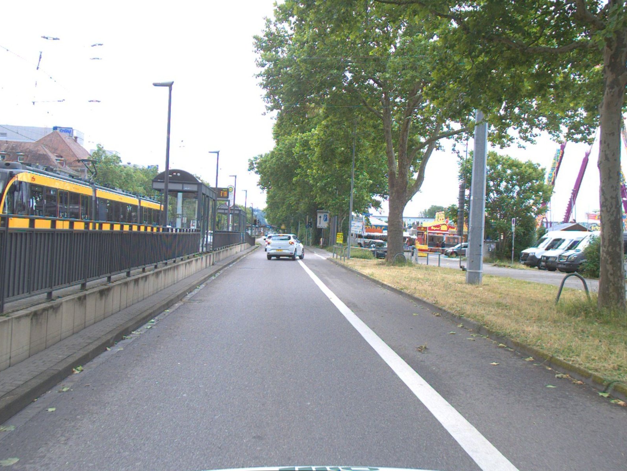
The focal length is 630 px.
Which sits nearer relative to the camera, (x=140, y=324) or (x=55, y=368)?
(x=55, y=368)

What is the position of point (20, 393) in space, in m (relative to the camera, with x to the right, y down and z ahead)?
(-2.52, 1.29, 5.37)

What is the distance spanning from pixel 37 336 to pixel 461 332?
21.4 ft

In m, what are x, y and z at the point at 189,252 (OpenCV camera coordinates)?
(-3.99, 0.53, 20.30)

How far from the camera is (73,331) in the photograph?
8119 mm

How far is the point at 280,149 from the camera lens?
71.8m

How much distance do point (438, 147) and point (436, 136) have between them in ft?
22.2

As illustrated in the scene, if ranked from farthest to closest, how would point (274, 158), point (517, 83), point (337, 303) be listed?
point (274, 158) > point (517, 83) > point (337, 303)

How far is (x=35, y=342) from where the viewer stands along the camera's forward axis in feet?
22.2

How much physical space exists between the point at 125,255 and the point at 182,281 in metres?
6.13

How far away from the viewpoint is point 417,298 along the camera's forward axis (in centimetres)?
1512

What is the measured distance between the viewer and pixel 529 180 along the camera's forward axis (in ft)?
173

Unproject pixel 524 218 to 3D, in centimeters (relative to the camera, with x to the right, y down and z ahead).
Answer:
(1787, -140, 5419)

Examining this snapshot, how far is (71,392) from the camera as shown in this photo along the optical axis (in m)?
5.97

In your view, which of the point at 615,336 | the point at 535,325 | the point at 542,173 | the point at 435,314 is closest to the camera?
the point at 615,336

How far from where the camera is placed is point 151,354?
7807mm

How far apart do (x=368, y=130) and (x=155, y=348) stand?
3495 cm

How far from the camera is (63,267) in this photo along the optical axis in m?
8.03

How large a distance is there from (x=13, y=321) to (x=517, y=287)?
53.0 ft

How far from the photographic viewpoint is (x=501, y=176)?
52.7 meters

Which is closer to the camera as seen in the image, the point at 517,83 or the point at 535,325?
the point at 535,325

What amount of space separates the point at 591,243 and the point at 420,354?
2495cm

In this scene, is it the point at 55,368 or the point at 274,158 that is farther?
the point at 274,158
